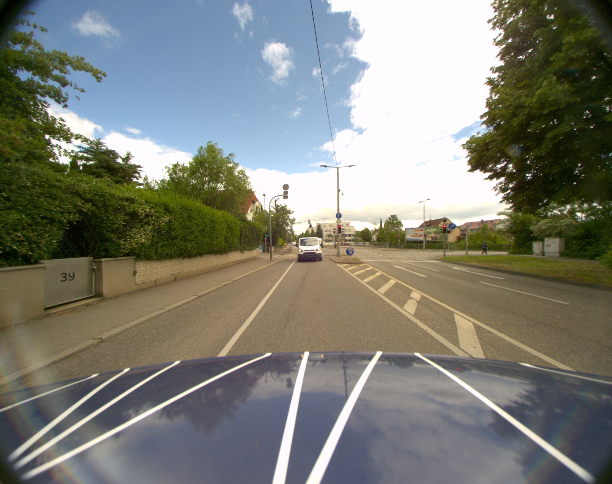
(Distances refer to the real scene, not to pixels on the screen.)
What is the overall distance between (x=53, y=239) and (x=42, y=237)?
16cm

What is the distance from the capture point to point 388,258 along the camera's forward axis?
58.3ft

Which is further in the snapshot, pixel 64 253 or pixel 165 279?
pixel 165 279

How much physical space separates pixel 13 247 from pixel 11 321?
4.46ft

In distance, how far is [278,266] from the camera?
50.7 feet

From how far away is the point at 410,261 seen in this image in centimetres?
1484

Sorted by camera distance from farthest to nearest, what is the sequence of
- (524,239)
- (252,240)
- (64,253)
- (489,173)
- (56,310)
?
(524,239) > (252,240) > (489,173) > (64,253) > (56,310)

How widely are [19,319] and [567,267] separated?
59.0 ft

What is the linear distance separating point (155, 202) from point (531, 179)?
16253mm

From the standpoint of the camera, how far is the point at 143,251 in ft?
21.6

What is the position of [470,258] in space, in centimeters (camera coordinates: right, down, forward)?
(1157, 97, 1517)

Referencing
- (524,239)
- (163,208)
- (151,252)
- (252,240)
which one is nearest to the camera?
(151,252)

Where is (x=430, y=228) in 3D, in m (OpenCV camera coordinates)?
(24.68, -3.08, 43.00)

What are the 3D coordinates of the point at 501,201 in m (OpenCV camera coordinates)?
(9.14, -2.02, 10.10)

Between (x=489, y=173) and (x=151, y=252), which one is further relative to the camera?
(x=489, y=173)

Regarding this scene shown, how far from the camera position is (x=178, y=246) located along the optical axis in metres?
8.20

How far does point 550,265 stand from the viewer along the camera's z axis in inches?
412

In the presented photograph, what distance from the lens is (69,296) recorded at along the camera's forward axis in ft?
16.4

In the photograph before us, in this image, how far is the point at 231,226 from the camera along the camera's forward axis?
12.9 metres

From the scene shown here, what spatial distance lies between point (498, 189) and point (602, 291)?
566 cm

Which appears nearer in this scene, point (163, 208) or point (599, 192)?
point (163, 208)

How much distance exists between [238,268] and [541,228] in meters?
23.9

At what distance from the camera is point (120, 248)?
5.85 meters
